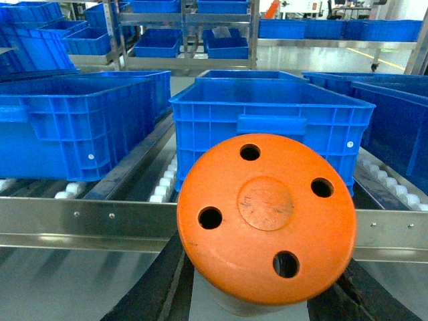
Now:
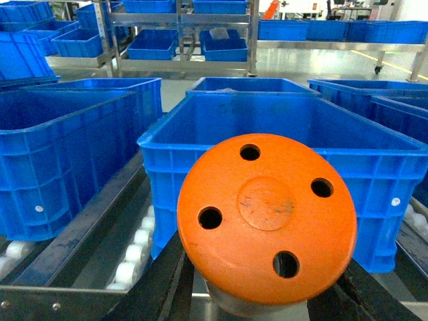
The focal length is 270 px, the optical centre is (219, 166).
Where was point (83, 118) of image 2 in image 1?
[118, 93]
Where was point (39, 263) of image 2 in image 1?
[97, 189]
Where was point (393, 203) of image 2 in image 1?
[348, 145]
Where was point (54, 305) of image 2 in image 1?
[110, 214]
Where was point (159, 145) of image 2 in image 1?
[184, 101]
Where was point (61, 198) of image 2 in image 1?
[105, 151]
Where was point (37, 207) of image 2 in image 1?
[89, 155]
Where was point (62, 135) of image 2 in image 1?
[106, 103]
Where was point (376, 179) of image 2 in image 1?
[335, 126]
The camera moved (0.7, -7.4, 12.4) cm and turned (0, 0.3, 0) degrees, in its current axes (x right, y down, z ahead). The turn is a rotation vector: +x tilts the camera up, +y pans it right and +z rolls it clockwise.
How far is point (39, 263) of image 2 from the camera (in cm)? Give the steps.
In image 1: (97, 189)
Lens distortion: small
With the camera's turn undone = (97, 189) rotated by (0, -0.3, 0) degrees = (95, 189)
Parallax in y = 189 - 263 = -74 px
Pixels from centre = 189 - 166 = 23 px
Depth = (focal length × move down - pixels from centre × move ahead) / parallax = (270 × (-7.4) - 23 × 12.4) / (-74) = (-1998 - 285.2) / (-74) = -2283.2 / (-74) = 30.9 cm
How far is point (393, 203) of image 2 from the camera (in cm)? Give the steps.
In image 1: (348, 145)
Lens distortion: small
With the camera's turn undone = (348, 145) rotated by (0, -0.3, 0) degrees = (346, 145)
Parallax in y = 145 - 203 = -58 px
Pixels from centre = 145 - 166 = -21 px
Depth = (focal length × move down - pixels from centre × move ahead) / parallax = (270 × (-7.4) - (-21) × 12.4) / (-58) = (-1998 - (-260.4)) / (-58) = -1737.6 / (-58) = 30.0 cm
